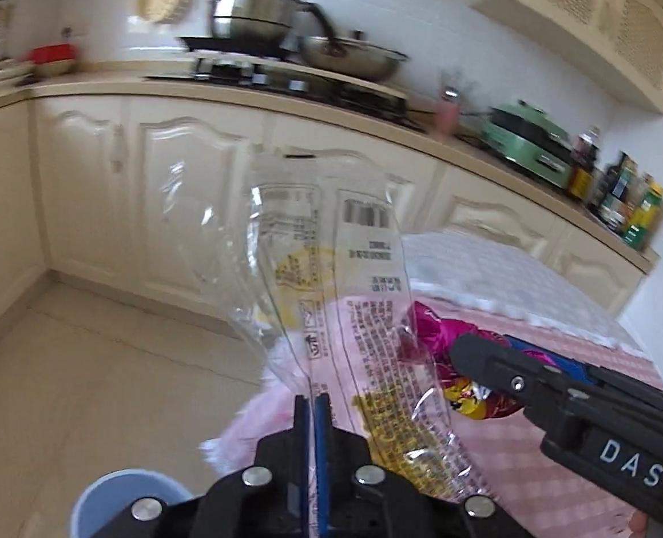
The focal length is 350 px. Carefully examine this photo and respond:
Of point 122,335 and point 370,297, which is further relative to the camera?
point 122,335

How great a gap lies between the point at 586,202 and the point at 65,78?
75.41 inches

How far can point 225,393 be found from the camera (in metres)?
0.97

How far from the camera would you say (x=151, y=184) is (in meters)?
0.88

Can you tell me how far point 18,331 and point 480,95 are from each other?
189.9 centimetres

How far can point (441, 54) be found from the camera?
1.09m

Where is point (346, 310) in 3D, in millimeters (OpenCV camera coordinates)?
(6, 17, 146)

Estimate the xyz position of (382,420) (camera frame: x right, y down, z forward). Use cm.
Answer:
(2.0, 5.8, 12.7)

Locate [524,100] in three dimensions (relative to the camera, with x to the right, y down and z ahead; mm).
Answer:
(761, -687, 1130)

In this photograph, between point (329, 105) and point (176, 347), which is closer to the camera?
point (329, 105)

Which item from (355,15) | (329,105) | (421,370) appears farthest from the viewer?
(355,15)

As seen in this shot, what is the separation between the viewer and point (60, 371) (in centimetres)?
82.6

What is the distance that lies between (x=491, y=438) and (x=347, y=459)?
17.5 cm

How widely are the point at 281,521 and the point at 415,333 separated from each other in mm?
111

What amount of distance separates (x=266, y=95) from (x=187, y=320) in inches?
31.26

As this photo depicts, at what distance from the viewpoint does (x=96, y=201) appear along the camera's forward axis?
91.0 centimetres

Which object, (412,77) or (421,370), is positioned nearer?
(421,370)

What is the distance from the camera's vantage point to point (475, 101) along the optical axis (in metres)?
1.16

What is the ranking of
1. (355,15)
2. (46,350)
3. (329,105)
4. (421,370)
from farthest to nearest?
(355,15) > (46,350) > (329,105) > (421,370)

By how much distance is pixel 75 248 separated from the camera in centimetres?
100.9

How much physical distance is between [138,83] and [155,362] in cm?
82.8

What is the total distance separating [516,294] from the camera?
1.325ft

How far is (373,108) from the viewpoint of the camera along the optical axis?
951mm
